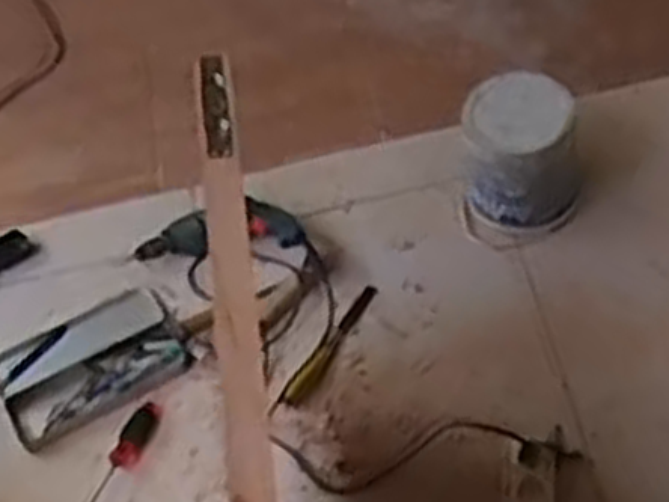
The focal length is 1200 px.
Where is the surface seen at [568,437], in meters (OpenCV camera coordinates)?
(0.323, 0.258, 1.626)

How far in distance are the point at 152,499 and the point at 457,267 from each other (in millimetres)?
571

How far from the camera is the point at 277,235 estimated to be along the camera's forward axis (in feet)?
6.297

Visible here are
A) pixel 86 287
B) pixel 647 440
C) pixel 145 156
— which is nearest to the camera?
pixel 647 440

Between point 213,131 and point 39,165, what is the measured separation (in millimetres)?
1144

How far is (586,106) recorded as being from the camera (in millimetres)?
1886

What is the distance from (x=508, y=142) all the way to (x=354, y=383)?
425 mm

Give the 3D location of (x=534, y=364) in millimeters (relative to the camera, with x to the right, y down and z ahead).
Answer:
(289, 164, 1714)

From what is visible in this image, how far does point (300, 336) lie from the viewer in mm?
1823

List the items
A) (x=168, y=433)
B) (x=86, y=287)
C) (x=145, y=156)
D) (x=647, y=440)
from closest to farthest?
(x=647, y=440) → (x=168, y=433) → (x=86, y=287) → (x=145, y=156)

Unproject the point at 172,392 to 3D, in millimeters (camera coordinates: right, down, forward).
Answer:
(-233, 209, 1820)

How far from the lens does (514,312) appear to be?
180.7cm

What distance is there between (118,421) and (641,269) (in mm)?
809

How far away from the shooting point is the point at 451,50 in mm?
2345

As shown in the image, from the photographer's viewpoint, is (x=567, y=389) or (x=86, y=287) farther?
(x=86, y=287)

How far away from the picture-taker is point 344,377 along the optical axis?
1778 mm

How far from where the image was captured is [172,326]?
1.892 metres

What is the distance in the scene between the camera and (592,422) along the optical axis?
164.0cm

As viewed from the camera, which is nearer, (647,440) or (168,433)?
(647,440)

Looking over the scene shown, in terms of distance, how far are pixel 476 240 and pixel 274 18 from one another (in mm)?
704

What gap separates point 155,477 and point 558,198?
0.721 meters

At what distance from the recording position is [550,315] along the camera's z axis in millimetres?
1782

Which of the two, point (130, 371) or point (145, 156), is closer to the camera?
point (130, 371)
